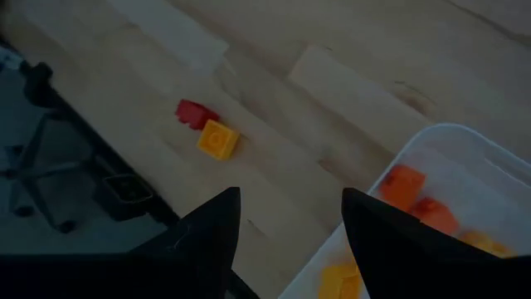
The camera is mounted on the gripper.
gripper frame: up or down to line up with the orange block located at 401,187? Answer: It's down in the gripper's frame.
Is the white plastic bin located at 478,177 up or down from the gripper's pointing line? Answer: Go down.
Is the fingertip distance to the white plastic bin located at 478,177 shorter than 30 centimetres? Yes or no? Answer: yes
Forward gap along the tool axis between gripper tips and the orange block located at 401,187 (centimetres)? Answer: 9.5 centimetres forward.
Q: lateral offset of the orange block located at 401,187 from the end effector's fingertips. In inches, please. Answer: Estimate: 3.7 inches right.
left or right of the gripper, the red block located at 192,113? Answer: That's left.
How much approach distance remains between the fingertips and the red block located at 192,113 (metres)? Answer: Around 0.179 metres forward.
